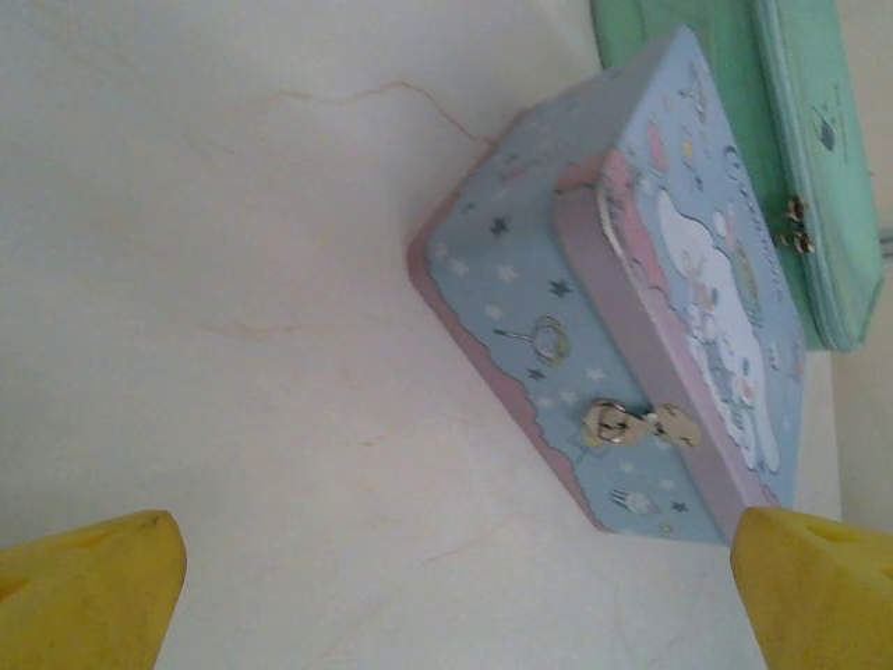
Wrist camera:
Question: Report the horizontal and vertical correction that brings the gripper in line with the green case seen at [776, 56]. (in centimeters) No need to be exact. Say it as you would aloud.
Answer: fifteen centimetres right; eight centimetres up

